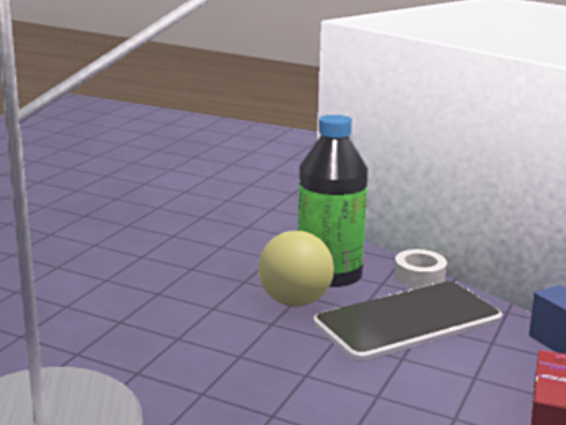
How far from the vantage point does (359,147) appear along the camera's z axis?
876 millimetres

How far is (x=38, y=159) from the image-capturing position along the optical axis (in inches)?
44.21

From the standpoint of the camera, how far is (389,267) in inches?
33.26

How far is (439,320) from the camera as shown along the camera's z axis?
734 millimetres

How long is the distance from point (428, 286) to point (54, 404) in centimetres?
35.5

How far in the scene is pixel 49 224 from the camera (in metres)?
0.926

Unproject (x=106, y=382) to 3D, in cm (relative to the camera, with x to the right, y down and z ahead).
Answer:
(-12.9, 12.4, 62.7)

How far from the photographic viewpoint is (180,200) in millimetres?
999

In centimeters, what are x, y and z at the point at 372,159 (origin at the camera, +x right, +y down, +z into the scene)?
(9.0, -5.3, 86.7)

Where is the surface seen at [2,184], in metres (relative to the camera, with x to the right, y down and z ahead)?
(-0.343, -0.035, 1.037)

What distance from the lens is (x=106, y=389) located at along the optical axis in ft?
2.033

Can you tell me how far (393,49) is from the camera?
81.0 cm

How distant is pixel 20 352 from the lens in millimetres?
688
